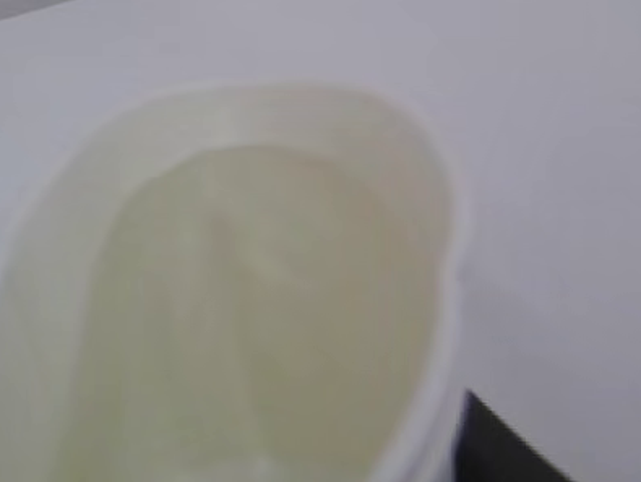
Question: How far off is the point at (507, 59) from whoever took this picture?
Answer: 0.282 m

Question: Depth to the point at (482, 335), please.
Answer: 0.181 m

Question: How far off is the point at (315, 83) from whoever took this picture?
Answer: 0.269 m

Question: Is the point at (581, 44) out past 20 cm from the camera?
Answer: Yes

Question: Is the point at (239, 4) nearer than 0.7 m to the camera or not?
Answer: Yes

